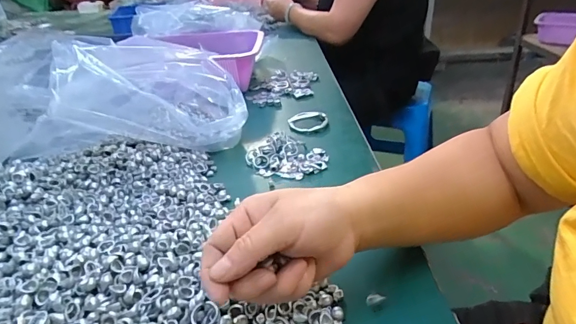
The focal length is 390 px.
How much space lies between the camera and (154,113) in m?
0.554

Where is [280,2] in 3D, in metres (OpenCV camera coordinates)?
(-0.022, -0.450, 1.118)

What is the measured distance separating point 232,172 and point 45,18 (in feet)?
4.518

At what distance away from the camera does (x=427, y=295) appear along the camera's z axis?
1.001ft

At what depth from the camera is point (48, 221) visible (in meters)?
0.379

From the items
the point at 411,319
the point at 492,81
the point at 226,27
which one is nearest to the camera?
the point at 411,319

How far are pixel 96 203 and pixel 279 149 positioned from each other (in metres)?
0.221

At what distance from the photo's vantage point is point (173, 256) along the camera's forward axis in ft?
1.143

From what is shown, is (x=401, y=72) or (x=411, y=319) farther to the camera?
(x=401, y=72)

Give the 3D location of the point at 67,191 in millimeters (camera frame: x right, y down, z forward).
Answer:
(-238, 32, 438)

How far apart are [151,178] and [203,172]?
6.0 cm

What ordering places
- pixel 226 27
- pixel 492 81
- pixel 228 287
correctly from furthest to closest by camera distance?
pixel 492 81 → pixel 226 27 → pixel 228 287

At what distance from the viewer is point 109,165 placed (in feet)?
1.607

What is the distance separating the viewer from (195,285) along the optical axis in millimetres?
313

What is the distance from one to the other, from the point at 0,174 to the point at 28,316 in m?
0.196

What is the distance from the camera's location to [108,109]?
530 millimetres

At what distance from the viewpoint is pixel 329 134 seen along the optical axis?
56.0cm

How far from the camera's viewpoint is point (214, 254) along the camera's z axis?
0.261 m

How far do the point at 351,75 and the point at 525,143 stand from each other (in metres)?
0.836

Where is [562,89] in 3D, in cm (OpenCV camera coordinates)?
(18.2, -4.8, 25.4)

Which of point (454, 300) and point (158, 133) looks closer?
point (158, 133)

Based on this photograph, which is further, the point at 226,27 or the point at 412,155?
the point at 412,155

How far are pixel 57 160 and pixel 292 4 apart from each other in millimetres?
780
